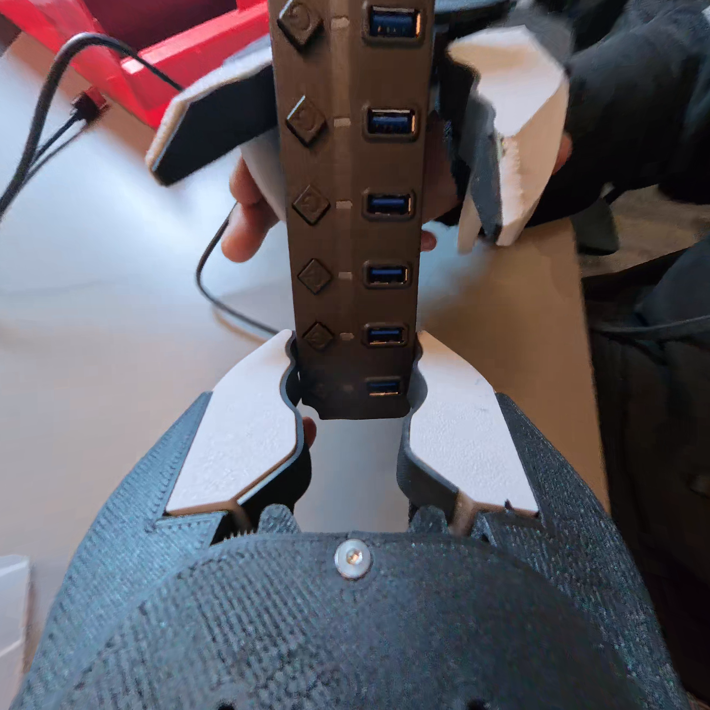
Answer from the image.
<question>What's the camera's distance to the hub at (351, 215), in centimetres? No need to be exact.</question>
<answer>The depth is 10 centimetres.</answer>
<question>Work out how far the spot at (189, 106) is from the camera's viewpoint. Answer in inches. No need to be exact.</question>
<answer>Looks like 3 inches.</answer>
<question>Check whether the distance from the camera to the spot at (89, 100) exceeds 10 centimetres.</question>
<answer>yep</answer>
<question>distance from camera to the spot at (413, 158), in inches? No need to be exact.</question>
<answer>Roughly 4 inches.</answer>
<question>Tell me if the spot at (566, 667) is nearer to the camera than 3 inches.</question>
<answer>yep</answer>
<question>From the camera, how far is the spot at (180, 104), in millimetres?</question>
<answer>84 millimetres, roughly.</answer>
